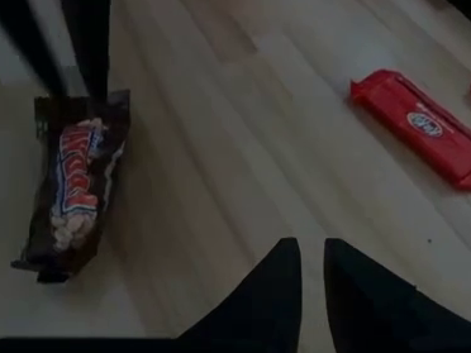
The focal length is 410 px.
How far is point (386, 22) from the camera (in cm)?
27.9
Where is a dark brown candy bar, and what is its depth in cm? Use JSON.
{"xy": [82, 125], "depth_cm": 17.2}
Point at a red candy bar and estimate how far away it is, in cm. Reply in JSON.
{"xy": [458, 156], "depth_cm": 21.2}
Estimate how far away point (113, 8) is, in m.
0.256
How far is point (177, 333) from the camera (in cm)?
16.1
